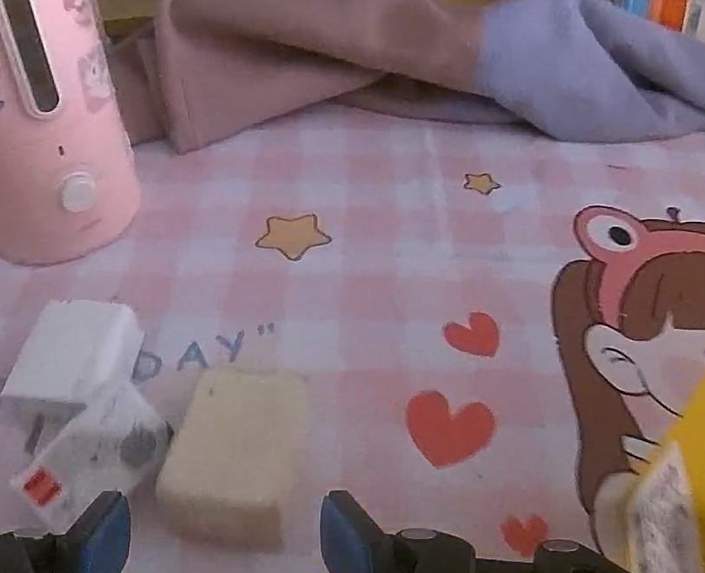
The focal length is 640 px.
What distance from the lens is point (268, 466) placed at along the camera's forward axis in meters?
0.196

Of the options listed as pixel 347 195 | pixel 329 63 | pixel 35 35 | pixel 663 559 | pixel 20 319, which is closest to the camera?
pixel 663 559

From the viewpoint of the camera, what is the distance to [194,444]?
0.200m

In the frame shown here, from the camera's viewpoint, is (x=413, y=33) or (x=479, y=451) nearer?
(x=479, y=451)

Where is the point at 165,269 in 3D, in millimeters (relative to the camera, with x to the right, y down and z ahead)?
(-88, -9, 300)

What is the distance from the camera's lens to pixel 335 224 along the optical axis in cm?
32.5

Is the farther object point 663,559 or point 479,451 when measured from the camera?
point 479,451

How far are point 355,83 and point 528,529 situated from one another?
0.282 m

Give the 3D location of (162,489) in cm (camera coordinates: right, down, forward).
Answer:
(-5.8, 6.3, 18.9)

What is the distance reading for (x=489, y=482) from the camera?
0.225 metres

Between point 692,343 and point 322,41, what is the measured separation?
26.2 centimetres

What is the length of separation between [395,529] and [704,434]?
0.108 meters

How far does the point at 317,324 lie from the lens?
277mm

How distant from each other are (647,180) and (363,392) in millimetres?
238

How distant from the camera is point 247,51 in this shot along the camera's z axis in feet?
1.249

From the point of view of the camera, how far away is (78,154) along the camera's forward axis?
0.898ft

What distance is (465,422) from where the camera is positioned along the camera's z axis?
24.3 cm
